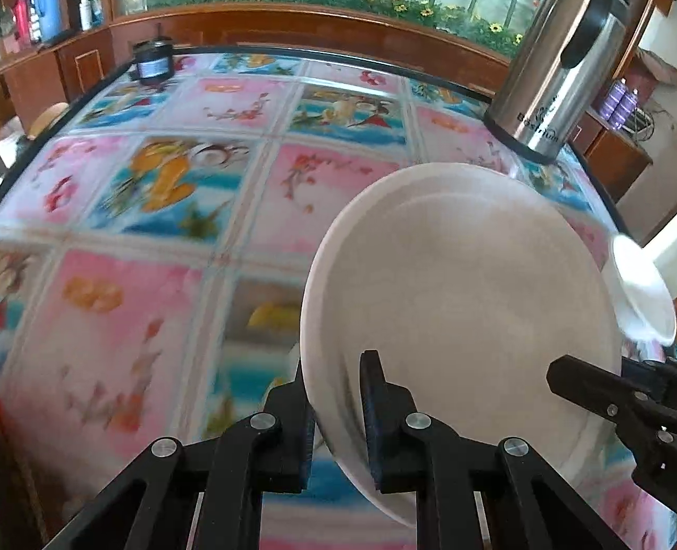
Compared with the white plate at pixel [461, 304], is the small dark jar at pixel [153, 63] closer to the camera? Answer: no
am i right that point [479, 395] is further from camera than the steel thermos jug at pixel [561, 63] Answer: no
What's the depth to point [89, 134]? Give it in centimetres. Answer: It's 25.8 cm away.
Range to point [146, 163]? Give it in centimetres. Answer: Somewhere near 24.0 cm.
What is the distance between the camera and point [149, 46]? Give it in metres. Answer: 0.296 m or so.
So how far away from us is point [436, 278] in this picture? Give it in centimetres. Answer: Maybe 15.2 cm.
